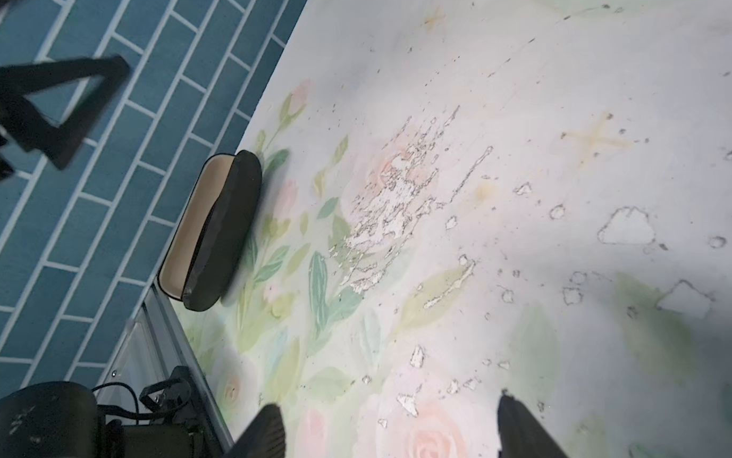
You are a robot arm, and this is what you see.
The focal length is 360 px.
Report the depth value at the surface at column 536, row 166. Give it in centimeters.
19.6
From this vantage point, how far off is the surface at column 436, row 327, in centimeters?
21.1
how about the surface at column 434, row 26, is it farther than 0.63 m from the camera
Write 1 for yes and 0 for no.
0
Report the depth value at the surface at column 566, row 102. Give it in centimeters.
19.5
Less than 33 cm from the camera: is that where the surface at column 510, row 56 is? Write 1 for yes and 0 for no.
1
